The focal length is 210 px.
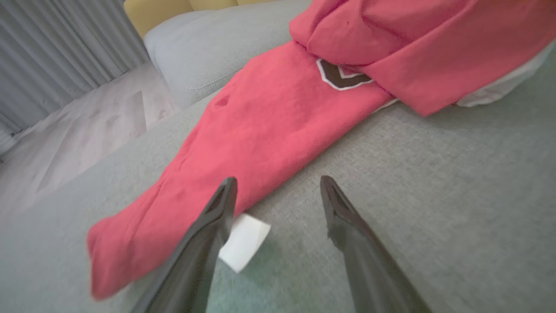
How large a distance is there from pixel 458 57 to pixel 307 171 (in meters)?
0.10

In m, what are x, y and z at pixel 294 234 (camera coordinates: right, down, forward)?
(0.008, 0.035, 0.109)

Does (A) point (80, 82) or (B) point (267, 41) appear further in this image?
(A) point (80, 82)

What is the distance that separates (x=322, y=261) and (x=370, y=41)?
0.437 feet

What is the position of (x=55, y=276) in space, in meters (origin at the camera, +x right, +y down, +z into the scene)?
(-0.157, 0.077, 0.139)

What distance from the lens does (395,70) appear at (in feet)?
0.41

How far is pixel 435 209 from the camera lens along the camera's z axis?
0.321 feet

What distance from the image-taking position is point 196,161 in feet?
0.45

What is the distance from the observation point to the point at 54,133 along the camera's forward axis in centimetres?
187.7

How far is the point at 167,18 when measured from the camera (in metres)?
2.10

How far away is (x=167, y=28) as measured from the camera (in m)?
1.37

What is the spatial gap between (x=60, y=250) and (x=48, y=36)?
3.66 meters

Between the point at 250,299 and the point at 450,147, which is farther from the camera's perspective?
the point at 450,147

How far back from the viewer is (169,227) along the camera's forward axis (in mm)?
110

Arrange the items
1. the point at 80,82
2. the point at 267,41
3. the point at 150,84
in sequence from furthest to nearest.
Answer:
the point at 80,82, the point at 150,84, the point at 267,41

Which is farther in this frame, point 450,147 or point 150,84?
point 150,84

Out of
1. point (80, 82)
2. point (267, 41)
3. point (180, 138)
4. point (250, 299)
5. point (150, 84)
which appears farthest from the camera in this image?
point (80, 82)

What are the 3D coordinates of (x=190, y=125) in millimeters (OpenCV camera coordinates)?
(-96, -45, 230)

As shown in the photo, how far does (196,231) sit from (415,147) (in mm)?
123

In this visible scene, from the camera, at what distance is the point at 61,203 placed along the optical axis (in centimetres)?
21.3

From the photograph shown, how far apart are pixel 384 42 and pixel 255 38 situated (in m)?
0.47

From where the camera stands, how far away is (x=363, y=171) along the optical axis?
0.395 ft

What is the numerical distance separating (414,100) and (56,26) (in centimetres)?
378.5
